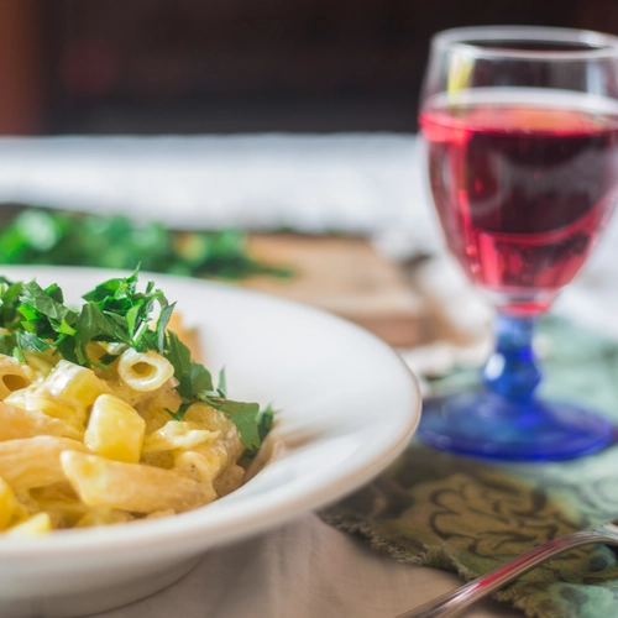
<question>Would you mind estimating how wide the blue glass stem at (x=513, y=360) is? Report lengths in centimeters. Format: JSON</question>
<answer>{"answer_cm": 1.8}</answer>
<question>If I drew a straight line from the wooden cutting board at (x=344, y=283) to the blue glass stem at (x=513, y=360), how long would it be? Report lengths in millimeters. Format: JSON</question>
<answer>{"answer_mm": 156}</answer>
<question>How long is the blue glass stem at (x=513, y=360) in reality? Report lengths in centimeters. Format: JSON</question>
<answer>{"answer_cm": 3.3}</answer>
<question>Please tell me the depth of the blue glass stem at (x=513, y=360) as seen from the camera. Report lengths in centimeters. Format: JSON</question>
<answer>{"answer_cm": 57.3}</answer>
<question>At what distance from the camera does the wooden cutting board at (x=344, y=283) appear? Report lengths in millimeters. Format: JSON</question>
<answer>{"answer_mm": 713}</answer>
